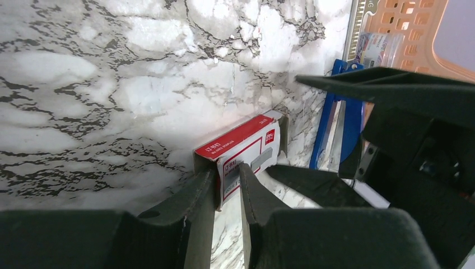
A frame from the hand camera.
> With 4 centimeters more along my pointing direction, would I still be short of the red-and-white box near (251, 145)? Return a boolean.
False
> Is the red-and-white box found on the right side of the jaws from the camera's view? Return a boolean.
True
